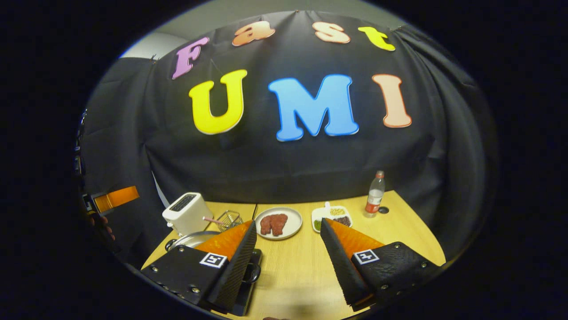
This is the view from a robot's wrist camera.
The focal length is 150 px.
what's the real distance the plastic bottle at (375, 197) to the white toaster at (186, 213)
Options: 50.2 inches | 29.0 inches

29.0 inches

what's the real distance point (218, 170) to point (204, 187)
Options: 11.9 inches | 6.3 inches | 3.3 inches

6.3 inches

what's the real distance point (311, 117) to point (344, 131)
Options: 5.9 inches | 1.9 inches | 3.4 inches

5.9 inches

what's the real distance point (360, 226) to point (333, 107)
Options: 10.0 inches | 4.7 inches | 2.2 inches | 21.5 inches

21.5 inches

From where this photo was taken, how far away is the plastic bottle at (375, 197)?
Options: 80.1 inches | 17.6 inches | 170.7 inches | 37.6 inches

17.6 inches

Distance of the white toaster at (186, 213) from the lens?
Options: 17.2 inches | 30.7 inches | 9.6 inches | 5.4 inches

17.2 inches

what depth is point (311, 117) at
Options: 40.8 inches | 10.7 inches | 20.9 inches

20.9 inches

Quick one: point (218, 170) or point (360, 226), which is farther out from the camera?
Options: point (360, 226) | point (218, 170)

point (218, 170)

